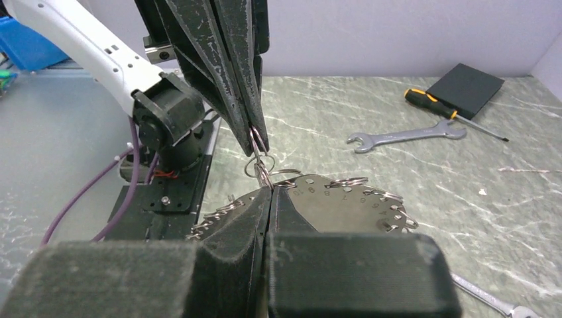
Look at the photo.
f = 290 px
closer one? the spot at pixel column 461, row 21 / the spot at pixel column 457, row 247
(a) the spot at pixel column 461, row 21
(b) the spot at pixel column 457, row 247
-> b
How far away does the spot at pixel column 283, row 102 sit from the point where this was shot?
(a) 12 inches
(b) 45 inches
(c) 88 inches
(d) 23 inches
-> d
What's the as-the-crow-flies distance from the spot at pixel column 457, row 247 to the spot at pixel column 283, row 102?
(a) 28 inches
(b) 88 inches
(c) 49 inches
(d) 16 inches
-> d
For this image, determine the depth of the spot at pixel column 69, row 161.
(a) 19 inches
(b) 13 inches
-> a
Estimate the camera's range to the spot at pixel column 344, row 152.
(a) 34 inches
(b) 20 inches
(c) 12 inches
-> b
